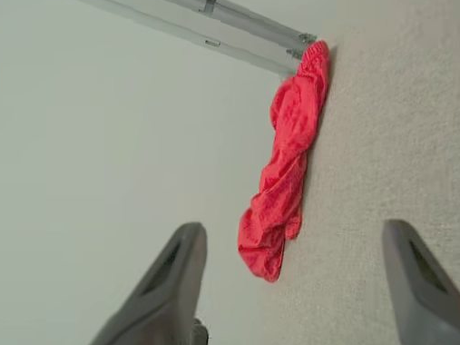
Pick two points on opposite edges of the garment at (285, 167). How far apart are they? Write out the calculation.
Physical size ~ 27.7 cm
Opposite edges: (256, 275), (319, 41)
Size in pixels = sqrt((319 - 256)**2 + (275 - 41)**2) = 242 px
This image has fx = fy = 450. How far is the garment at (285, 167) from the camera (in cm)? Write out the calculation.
Distance from the camera = focal length * physical size / size in pixels = 450 * 27.7 / 242 = 51.5 cm
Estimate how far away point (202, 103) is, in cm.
116.7
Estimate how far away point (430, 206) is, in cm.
27.3
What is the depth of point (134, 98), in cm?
110.9
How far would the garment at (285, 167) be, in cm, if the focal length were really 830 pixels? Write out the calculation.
Distance from the camera = focal length * physical size / size in pixels = 830 * 27.7 / 242 = 95.0 cm
